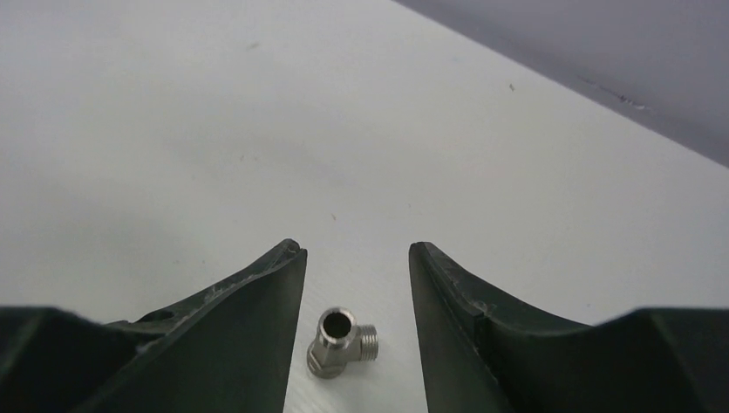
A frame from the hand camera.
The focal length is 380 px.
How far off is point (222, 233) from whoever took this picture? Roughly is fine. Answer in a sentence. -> Point (222, 233) sits 28 cm from the camera.
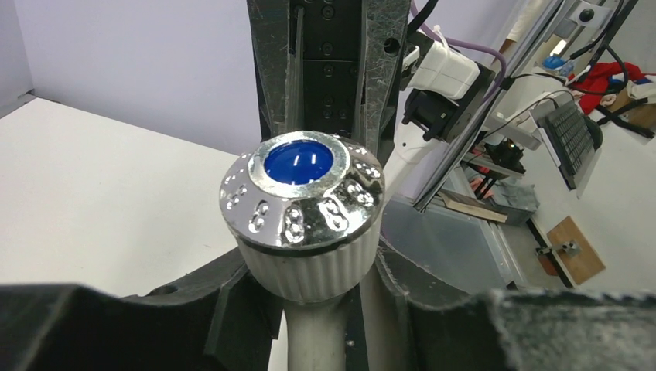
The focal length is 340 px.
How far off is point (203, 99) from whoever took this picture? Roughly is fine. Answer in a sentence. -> Point (203, 99) sits 81 cm from the camera.
